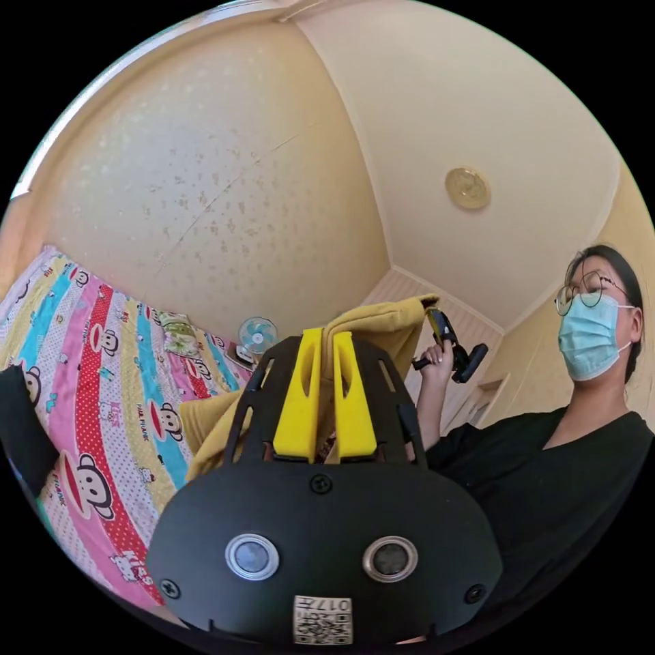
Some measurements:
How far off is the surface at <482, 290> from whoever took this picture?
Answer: Approximately 1.9m.
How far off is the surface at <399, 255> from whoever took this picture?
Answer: Approximately 2.5m.
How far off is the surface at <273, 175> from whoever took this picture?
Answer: Approximately 1.1m.
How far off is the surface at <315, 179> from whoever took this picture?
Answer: Approximately 1.3m.
